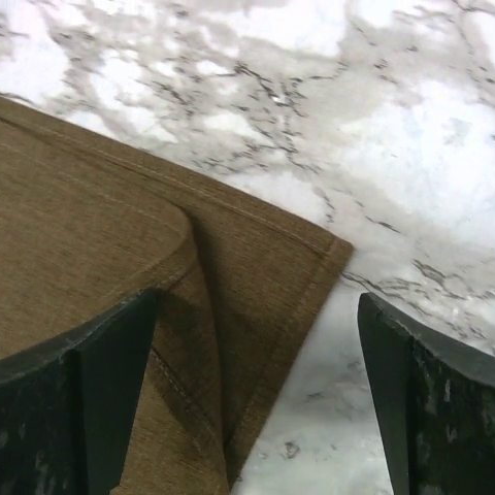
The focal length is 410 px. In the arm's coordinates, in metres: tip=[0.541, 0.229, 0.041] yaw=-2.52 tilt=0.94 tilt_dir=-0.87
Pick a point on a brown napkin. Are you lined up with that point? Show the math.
Brown napkin: at (63, 221)
Spot straight below the gripper: (262, 300)
Gap right in the image ≈ -0.088 m
Gap up in the image ≈ 0.035 m
Image right, in the arm's axes = (cos(yaw), sin(yaw)) = (cos(-2.52), sin(-2.52)) = (-0.813, -0.582)
Image up, in the arm's axes = (-sin(yaw), cos(yaw)) = (0.582, -0.813)
Move = gap right × image right + gap up × image up = -0.088 × (-0.813, -0.582) + 0.035 × (0.582, -0.813) = (0.092, 0.023) m
Target = tip + move = (0.541, 0.229) + (0.092, 0.023) = (0.633, 0.252) m
Length of the move = √(0.092² + 0.023²) = 0.095 m
Lined up (within 0.02 m)? 0.095 ≥ 0.02, so no
